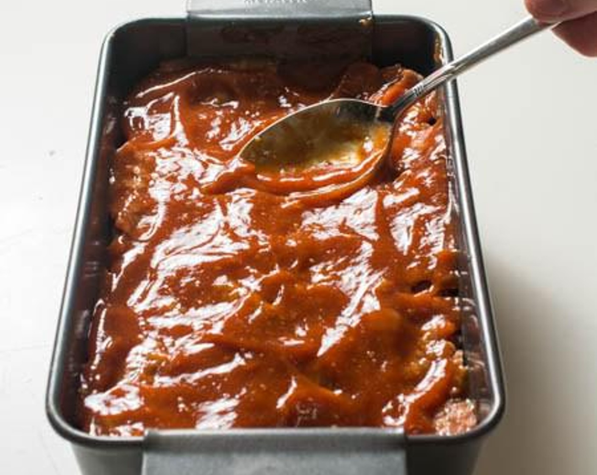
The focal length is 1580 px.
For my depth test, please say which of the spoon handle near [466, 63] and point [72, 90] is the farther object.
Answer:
Point [72, 90].
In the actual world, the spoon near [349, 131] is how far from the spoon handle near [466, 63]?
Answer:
53 millimetres.
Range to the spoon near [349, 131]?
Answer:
562 millimetres.
